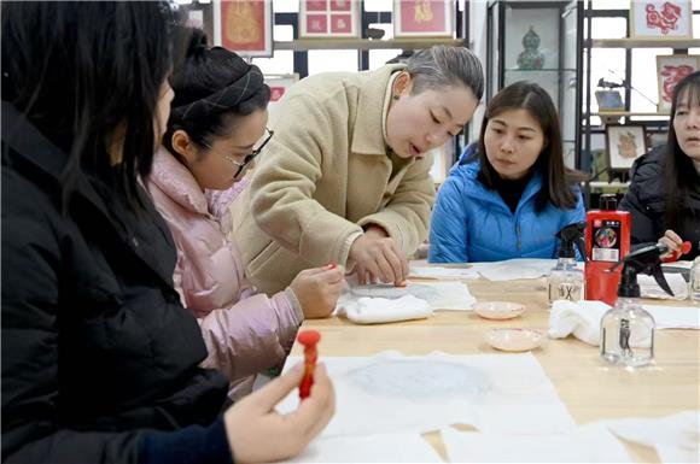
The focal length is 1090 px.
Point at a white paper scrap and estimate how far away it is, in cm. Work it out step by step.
Location: (441, 394)
Opposite edges: (293, 392), (559, 399)
Size in pixels = √((559 − 293)² + (399 − 392)²) = 266 px
Actual size ≈ 36.1 cm
Depth = focal length × actual size / size in pixels = 1090 × 36.1 / 266 = 147.9 cm
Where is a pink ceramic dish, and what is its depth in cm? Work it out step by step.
Location: (514, 339)
Opposite edges: (486, 339), (542, 339)
Size in pixels = 542 − 486 = 56 px
Actual size ≈ 8.8 cm
Depth = focal length × actual size / size in pixels = 1090 × 8.8 / 56 = 171.3 cm
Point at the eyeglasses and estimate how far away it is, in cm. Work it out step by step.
Location: (250, 156)
Opposite edges: (229, 162), (274, 133)
Size in pixels = √((274 − 229)² + (162 − 133)²) = 54 px
Actual size ≈ 10.1 cm
Depth = focal length × actual size / size in pixels = 1090 × 10.1 / 54 = 203.9 cm
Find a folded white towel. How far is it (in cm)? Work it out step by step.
Location: (383, 309)
Opposite edges: (337, 310), (431, 309)
Size in pixels = √((431 − 337)² + (310 − 309)²) = 94 px
Actual size ≈ 16.5 cm
Depth = focal length × actual size / size in pixels = 1090 × 16.5 / 94 = 191.3 cm
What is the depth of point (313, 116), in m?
2.22
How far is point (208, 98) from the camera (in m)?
1.95
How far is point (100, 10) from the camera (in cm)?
131.3
